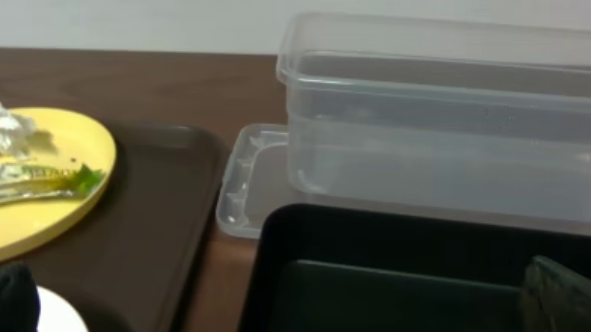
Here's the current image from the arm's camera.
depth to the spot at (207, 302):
29.9 centimetres.
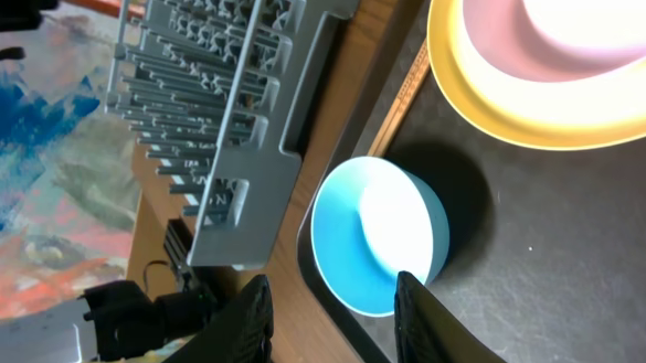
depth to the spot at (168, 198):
70.0 centimetres.
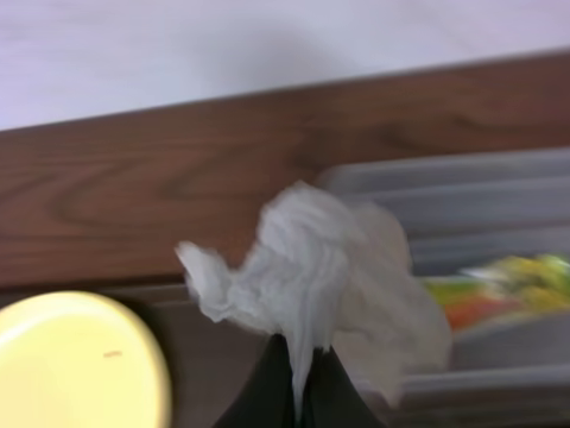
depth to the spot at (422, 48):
39.9 centimetres.
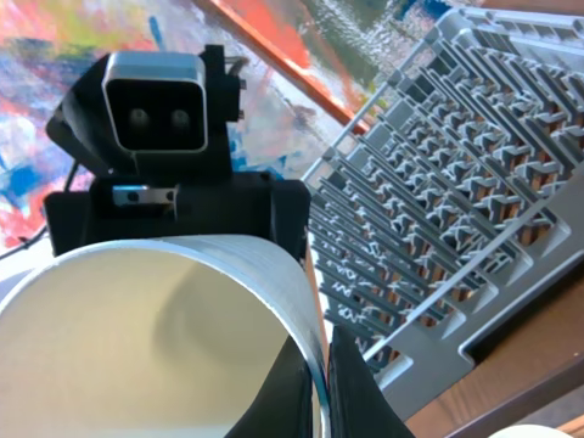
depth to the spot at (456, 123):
61.1 centimetres.
